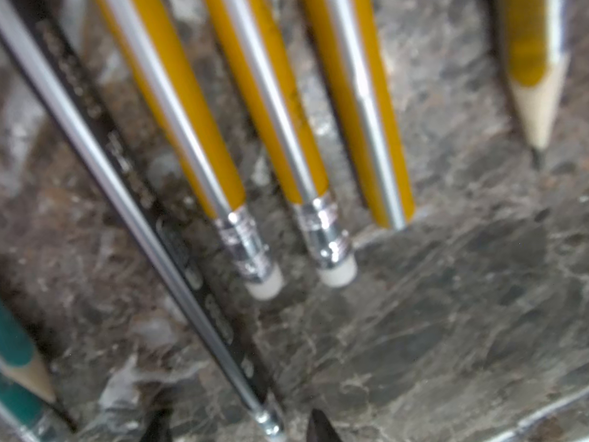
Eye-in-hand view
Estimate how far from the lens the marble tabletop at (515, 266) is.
About 9 cm.
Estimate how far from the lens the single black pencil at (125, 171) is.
About 5 cm.
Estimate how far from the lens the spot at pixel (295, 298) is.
About 8 cm.
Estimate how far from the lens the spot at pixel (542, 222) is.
About 8 cm.
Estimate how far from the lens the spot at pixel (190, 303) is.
About 6 cm.
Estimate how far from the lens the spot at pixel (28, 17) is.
About 4 cm.
